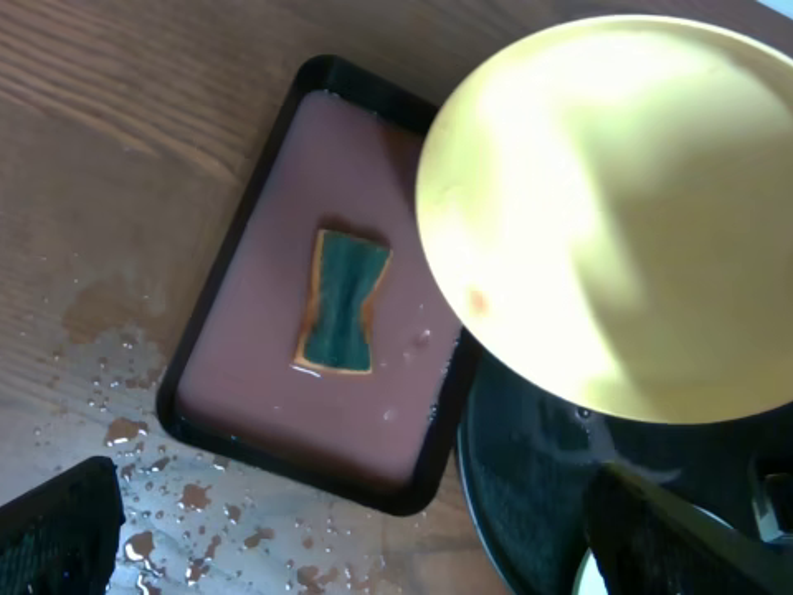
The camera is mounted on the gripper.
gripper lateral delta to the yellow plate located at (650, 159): Right 11 centimetres
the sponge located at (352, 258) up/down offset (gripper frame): Down 6 centimetres
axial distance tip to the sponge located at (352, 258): 26 centimetres
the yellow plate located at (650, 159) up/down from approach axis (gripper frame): Up 3 centimetres
